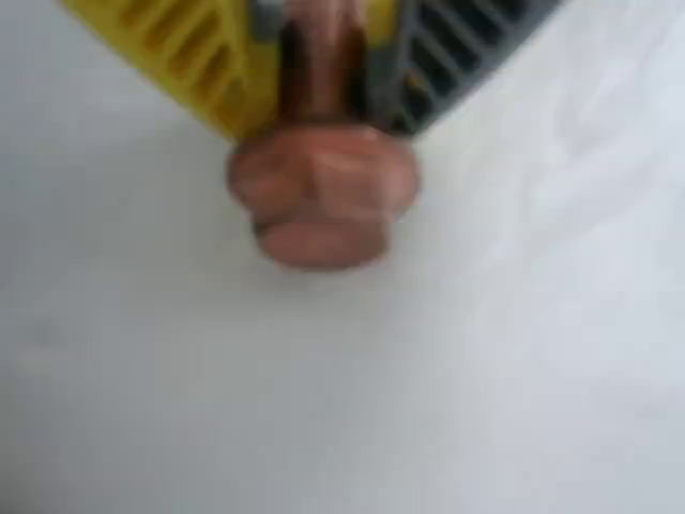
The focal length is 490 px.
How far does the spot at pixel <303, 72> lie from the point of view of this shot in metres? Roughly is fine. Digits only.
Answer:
0.08
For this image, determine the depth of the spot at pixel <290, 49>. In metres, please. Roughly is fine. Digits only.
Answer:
0.08
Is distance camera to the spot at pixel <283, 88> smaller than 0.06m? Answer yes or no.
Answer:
no
